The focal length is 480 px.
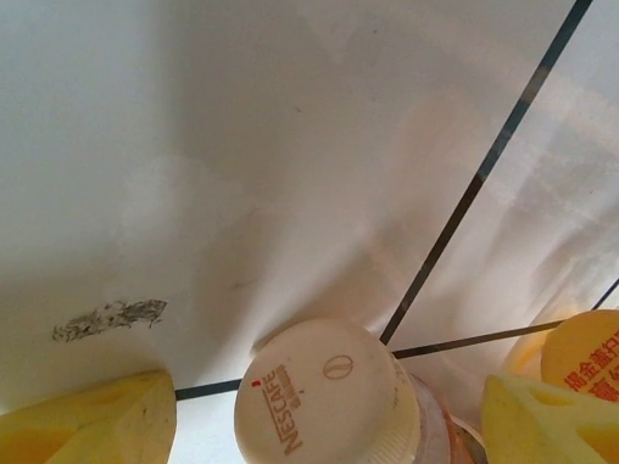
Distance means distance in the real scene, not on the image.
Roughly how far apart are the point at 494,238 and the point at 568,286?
56 mm

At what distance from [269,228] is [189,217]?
0.55 inches

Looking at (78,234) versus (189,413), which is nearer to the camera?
(78,234)

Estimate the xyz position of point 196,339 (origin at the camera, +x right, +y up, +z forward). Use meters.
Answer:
(-0.021, -0.020, 0.089)

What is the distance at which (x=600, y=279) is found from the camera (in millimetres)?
156

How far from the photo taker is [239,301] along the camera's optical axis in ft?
0.286

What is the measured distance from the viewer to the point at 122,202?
0.212 ft

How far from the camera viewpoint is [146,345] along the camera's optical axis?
0.277 ft

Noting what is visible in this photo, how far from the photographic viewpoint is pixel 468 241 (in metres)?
0.107

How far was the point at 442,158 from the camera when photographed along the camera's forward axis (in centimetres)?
8.6

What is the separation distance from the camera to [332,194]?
0.262ft

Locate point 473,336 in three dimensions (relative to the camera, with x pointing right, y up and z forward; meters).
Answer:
(0.048, -0.031, 0.141)

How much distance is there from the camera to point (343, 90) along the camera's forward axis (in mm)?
68

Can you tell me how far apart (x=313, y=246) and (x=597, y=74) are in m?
0.063

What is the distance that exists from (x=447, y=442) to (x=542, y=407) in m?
0.025

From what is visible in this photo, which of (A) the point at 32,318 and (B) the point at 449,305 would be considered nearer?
(A) the point at 32,318

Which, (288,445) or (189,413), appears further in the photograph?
(189,413)

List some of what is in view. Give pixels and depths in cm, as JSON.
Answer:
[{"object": "cream-capped bottle", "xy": [328, 419], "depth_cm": 7.9}]
